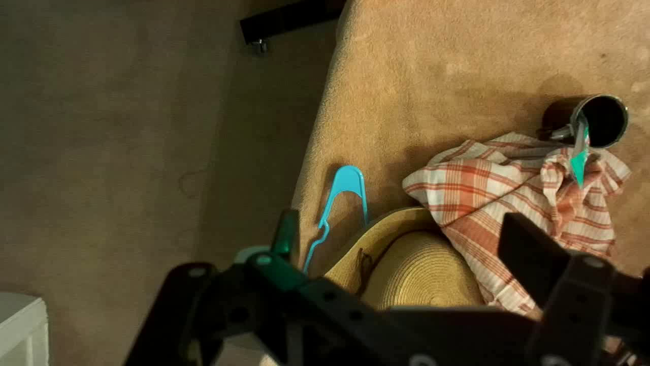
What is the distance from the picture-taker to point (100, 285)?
4.603 ft

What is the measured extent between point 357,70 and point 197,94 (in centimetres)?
86.7

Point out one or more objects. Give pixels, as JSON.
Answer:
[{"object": "blue hanger", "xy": [349, 178]}]

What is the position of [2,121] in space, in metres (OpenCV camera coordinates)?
(-1.108, -0.214, 1.272)

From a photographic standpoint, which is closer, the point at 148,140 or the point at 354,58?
the point at 354,58

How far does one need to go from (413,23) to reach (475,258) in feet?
1.126

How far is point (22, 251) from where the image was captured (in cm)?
137.1

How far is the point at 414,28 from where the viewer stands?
54.5 centimetres

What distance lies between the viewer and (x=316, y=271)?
23.78 inches

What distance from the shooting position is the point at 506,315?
0.310ft

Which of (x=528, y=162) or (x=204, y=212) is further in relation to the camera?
(x=204, y=212)

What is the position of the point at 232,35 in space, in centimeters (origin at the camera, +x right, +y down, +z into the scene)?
(-31.2, -48.9, 122.2)

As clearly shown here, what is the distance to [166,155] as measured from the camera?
1.301m

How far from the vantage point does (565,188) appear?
52.7cm

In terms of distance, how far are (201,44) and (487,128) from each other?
3.287 ft

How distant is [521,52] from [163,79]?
3.615 ft

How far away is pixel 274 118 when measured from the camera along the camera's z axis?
50.08 inches

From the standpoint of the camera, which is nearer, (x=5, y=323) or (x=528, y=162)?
(x=528, y=162)
